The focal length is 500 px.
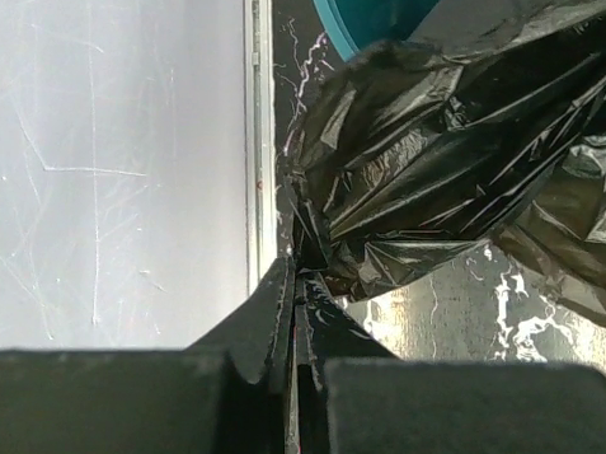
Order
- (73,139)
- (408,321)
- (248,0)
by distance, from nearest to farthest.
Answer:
(73,139)
(408,321)
(248,0)

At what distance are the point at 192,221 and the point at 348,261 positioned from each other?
328 millimetres

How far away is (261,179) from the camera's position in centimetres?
53.3

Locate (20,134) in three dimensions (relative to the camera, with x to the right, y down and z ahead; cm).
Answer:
(-15.6, -5.1, 26.8)

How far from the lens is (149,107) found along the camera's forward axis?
0.382 metres

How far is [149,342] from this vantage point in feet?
1.273

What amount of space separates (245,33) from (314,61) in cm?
9.7

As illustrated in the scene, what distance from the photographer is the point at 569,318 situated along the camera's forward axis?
0.438 metres

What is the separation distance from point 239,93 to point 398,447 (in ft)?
1.755

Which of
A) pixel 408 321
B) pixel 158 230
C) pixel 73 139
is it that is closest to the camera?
pixel 73 139

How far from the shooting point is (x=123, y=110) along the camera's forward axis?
13.86 inches

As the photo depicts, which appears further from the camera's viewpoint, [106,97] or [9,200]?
[106,97]

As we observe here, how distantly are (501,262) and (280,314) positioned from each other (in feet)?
1.331

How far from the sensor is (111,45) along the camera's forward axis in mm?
337

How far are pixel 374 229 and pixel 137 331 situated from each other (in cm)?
28.8

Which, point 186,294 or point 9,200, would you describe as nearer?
point 9,200

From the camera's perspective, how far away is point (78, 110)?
310 mm

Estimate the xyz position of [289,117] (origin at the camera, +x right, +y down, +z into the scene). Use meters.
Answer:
(-0.015, -0.113, 0.507)

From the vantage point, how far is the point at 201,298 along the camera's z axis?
46.4 cm

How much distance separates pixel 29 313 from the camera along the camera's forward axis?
277 millimetres

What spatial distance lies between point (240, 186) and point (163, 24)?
196 mm

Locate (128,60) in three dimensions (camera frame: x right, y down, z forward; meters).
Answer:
(-0.129, -0.123, 0.357)

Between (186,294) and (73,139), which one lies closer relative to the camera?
(73,139)
